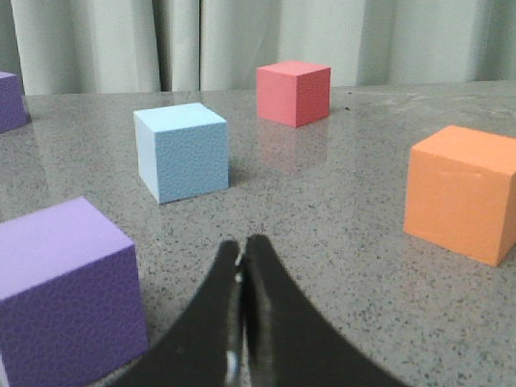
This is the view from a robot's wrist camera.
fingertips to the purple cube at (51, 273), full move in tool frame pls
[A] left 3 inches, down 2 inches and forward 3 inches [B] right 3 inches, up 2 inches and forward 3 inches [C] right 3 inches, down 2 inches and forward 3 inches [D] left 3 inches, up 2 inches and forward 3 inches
[A]
